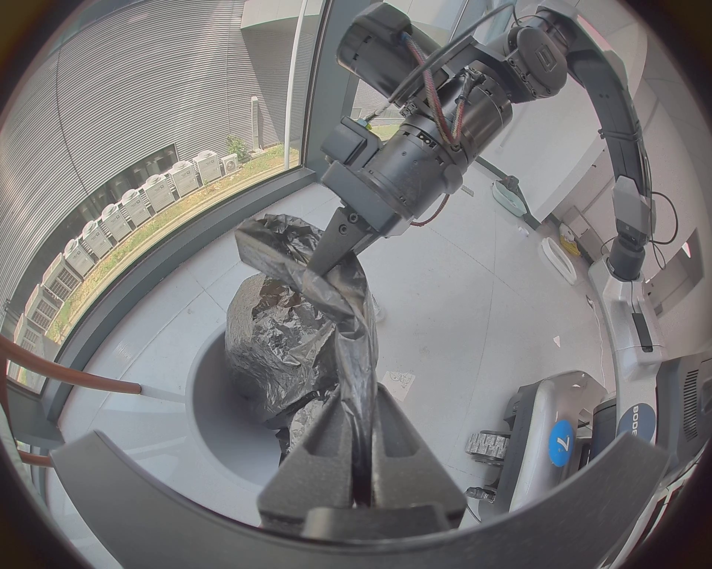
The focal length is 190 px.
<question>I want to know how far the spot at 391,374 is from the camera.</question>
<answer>45.5 cm.</answer>
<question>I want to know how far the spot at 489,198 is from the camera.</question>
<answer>138.9 cm.</answer>
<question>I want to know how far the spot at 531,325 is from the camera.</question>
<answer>68.5 cm.</answer>
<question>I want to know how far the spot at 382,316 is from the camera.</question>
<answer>53.9 cm.</answer>
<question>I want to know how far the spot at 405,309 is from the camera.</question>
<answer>56.8 cm.</answer>
